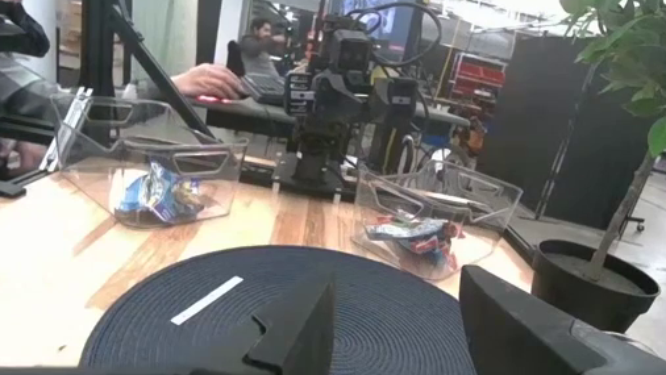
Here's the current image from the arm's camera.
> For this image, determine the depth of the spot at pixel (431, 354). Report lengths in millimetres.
389 mm.
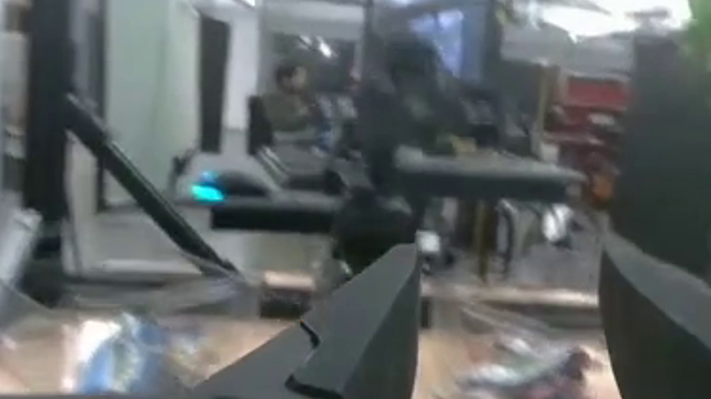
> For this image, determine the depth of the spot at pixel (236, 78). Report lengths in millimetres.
4777 mm.
